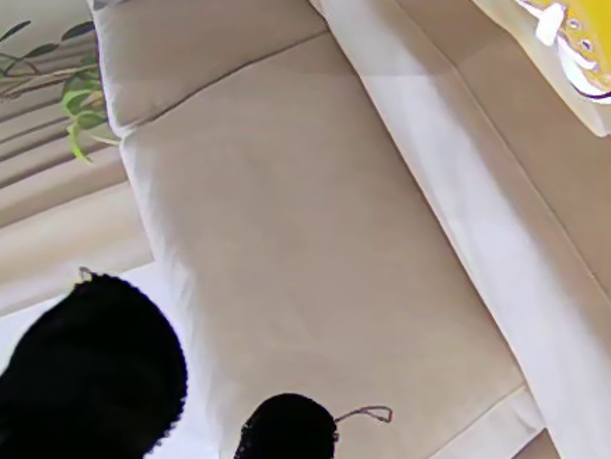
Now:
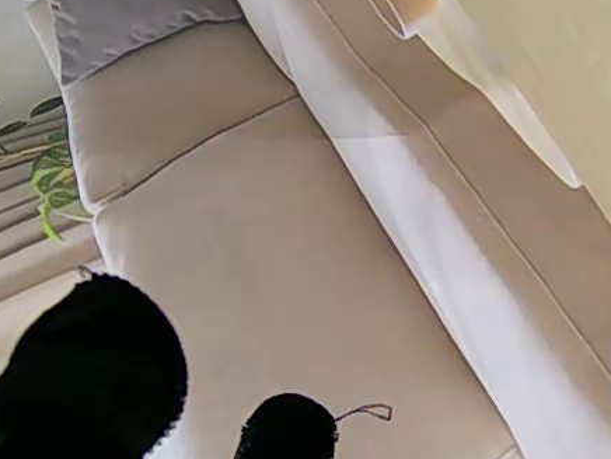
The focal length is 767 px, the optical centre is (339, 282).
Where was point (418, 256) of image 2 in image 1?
[441, 195]
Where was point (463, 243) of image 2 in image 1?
[487, 184]
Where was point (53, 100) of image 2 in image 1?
[85, 24]
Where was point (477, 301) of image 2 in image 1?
[497, 241]
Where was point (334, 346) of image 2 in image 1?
[353, 278]
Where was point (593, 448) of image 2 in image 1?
[602, 390]
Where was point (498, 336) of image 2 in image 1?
[516, 277]
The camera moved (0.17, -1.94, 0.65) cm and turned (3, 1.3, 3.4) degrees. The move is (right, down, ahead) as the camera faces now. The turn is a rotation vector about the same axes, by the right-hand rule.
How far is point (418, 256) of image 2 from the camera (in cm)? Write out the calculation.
In image 1: (441, 195)
Lens distortion: small
Corrected for the turn = (441, 195) rotated by (-3, -1.3, -3.4) degrees = (419, 230)
Shift in y = 230 - 256 = -26 px
Pixels from centre = 230 - 282 = -52 px
Depth = (focal length * move down - pixels from centre * move ahead) / shift = (767 * (-1.94) - (-52) * 0.65) / (-26) = (-1487.98 - (-33.8)) / (-26) = -1454.18 / (-26) = 55.9 cm
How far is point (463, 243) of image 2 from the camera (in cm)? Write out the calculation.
In image 1: (487, 184)
Lens distortion: small
Corrected for the turn = (487, 184) rotated by (-3, -1.3, -3.4) degrees = (463, 217)
Shift in y = 217 - 243 = -26 px
Pixels from centre = 217 - 282 = -65 px
Depth = (focal length * move down - pixels from centre * move ahead) / shift = (767 * (-1.94) - (-65) * 0.65) / (-26) = (-1487.98 - (-42.25)) / (-26) = -1445.73 / (-26) = 55.6 cm
